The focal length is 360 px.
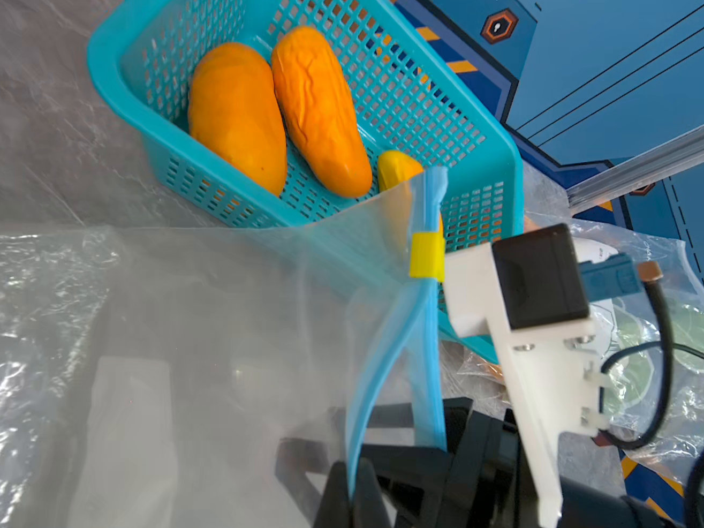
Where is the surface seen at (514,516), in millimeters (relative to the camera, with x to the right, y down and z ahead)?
(51, 74, 110)

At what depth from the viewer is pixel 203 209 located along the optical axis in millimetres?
291

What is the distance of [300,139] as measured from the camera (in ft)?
1.098

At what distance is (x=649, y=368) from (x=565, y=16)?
16.81 inches

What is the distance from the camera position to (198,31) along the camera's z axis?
0.877ft

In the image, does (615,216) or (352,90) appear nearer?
(352,90)

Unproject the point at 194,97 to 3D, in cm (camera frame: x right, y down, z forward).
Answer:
(-11.4, -11.2, 26.4)

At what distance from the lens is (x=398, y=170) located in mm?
392

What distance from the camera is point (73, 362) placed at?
220mm

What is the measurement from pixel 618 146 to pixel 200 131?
77.0cm

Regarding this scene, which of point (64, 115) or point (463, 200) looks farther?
point (463, 200)

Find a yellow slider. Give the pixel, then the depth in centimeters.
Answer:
(426, 256), 11.4 centimeters

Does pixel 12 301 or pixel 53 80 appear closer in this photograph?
pixel 12 301

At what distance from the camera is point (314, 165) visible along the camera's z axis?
0.340 metres

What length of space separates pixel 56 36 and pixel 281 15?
0.190m

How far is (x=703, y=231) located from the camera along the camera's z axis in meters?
0.635

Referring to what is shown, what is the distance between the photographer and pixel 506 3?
1.538 feet

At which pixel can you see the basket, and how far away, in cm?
[119, 88], 18.1 cm

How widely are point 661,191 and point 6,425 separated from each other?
0.964 meters
